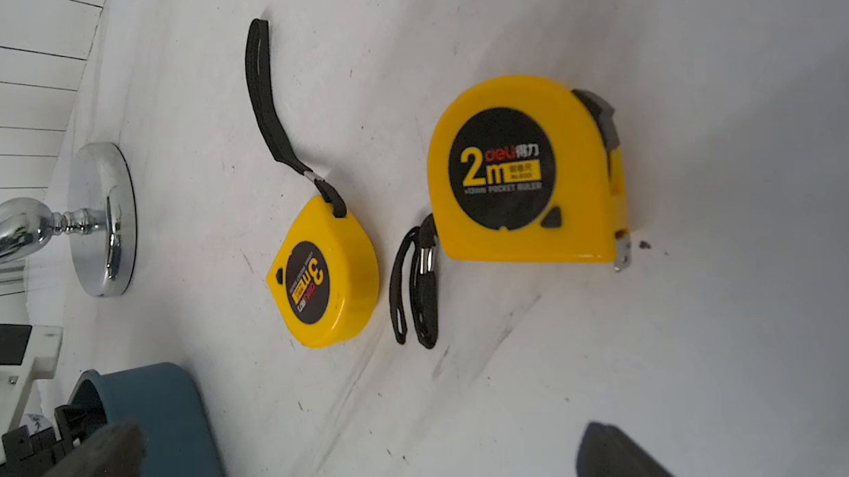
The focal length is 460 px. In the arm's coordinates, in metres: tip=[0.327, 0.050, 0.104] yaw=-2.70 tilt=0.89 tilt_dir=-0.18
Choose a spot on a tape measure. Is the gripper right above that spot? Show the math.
Tape measure: at (320, 277)
Going straight down, the gripper lands at: (547, 349)
Error right in the picture ≈ -0.089 m
Error up in the picture ≈ 0.015 m
Picture right, in the arm's axes = (cos(yaw), sin(yaw)) = (cos(-2.70), sin(-2.70)) = (-0.904, -0.427)
Picture up, in the arm's axes = (-sin(yaw), cos(yaw)) = (0.427, -0.904)
Move = error right · picture right + error up · picture up = -0.089 · (-0.904, -0.427) + 0.015 · (0.427, -0.904) = (0.087, 0.024) m
New position = tip + move = (0.327, 0.050) + (0.087, 0.024) = (0.414, 0.074) m
Length of the move = √(0.087² + 0.024²) = 0.090 m
Lined up (within 0.02 m)? 0.090 ≥ 0.02, so no
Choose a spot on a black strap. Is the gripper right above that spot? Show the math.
Black strap: at (257, 40)
Going straight down, the gripper lands at: (547, 349)
Error right in the picture ≈ -0.165 m
Error up in the picture ≈ 0.131 m
Picture right, in the arm's axes = (cos(yaw), sin(yaw)) = (cos(-2.70), sin(-2.70)) = (-0.904, -0.427)
Picture up, in the arm's axes = (-sin(yaw), cos(yaw)) = (0.427, -0.904)
Move = error right · picture right + error up · picture up = -0.165 · (-0.904, -0.427) + 0.131 · (0.427, -0.904) = (0.205, -0.048) m
New position = tip + move = (0.327, 0.050) + (0.205, -0.048) = (0.532, 0.002) m
Length of the move = √(0.205² + (-0.048)²) = 0.211 m
Lined up (within 0.02 m)? 0.211 ≥ 0.02, so no
